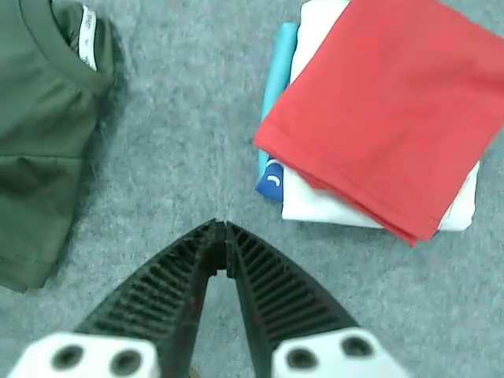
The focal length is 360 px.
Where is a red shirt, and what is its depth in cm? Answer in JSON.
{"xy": [385, 109], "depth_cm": 26.5}
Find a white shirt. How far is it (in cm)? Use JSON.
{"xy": [331, 210], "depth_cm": 27.7}
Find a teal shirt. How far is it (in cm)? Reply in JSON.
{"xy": [278, 79], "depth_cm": 30.3}
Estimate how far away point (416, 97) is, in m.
0.265
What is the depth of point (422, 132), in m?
0.262
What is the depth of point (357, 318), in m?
0.323
